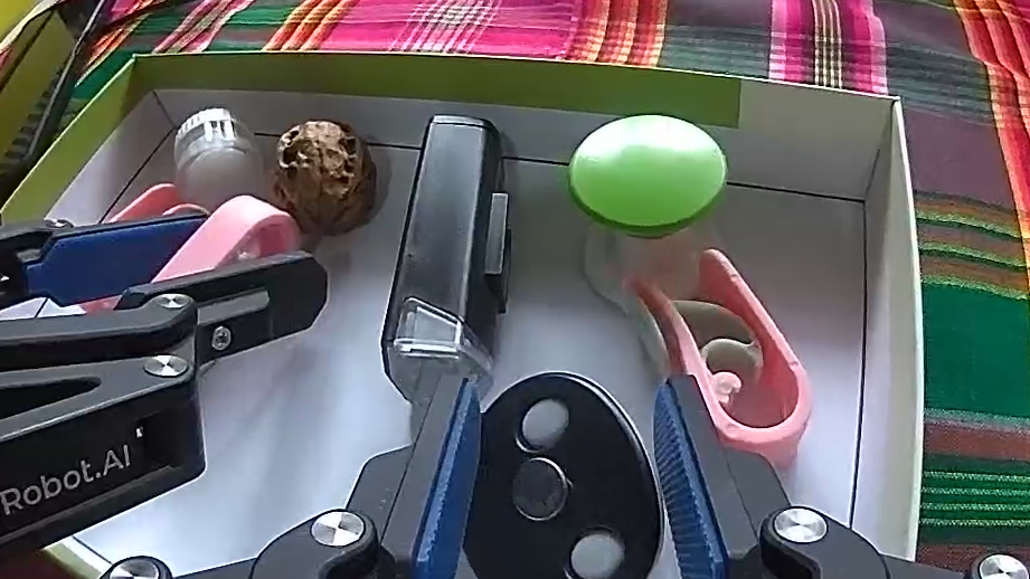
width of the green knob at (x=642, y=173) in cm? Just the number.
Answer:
3.3
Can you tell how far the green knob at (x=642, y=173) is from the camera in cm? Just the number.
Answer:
14.2
